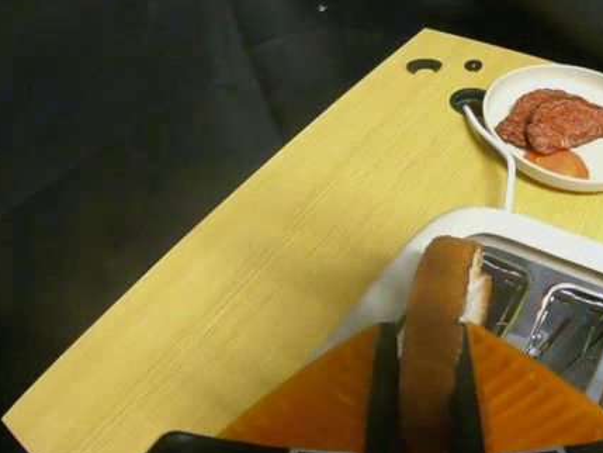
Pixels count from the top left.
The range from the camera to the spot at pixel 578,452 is 0.07 meters.
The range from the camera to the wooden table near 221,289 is 0.39 meters.
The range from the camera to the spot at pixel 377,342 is 0.14 meters.
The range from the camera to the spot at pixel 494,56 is 0.53 meters.
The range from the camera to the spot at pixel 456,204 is 0.39 meters.
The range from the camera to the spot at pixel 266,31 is 0.75 meters.
